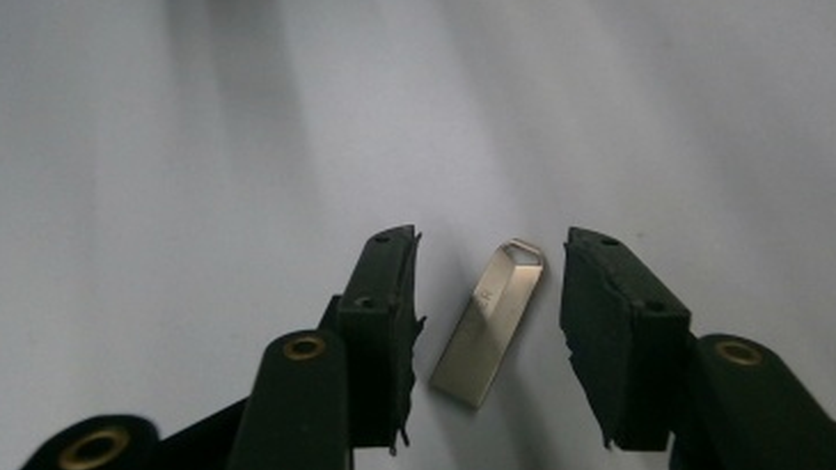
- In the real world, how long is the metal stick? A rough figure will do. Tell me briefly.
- About 4 cm.
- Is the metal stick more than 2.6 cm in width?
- nope
